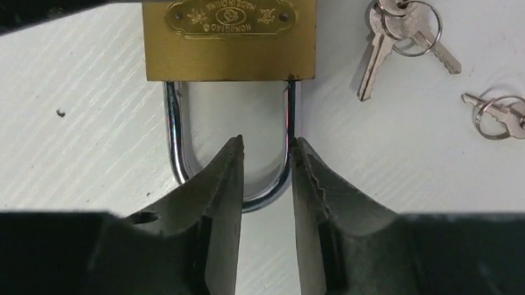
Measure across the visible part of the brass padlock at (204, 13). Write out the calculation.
Real size ≈ 6.3 cm
Endpoints: (143, 13), (315, 13)
Size in pixels = 315 - 143 = 172 px
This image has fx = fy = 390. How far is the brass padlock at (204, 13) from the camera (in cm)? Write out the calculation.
Depth = focal length * real size / size in pixels = 390 * 6.3 / 172 = 14.3 cm
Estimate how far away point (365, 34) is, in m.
0.162
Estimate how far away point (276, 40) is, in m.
0.144
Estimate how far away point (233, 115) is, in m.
0.167
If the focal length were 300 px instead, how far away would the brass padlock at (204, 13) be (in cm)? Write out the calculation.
Depth = focal length * real size / size in pixels = 300 * 6.3 / 172 = 11.0 cm
